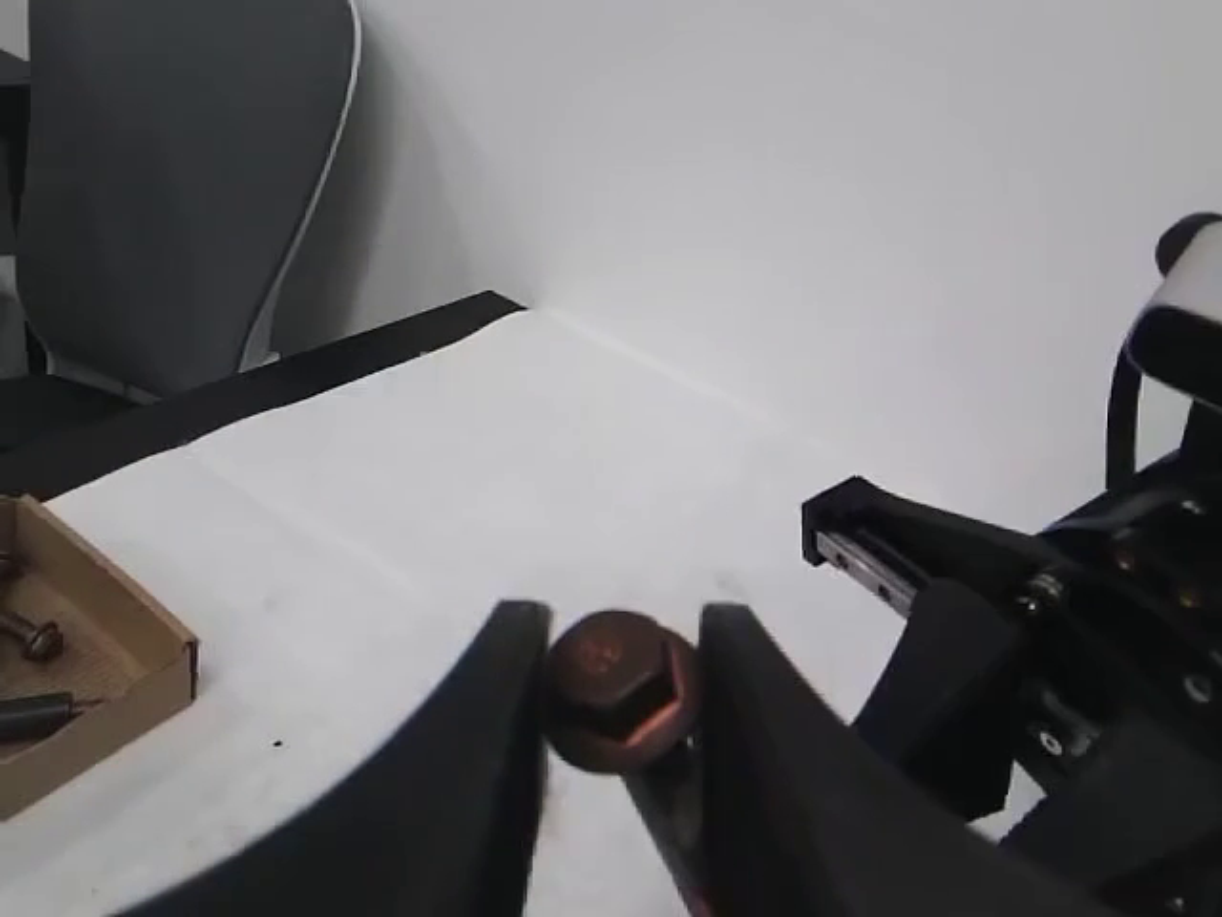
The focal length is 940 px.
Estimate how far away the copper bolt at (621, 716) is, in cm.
10.2
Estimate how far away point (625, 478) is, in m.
0.71
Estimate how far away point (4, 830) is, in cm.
39.7
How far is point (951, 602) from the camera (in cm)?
18.8
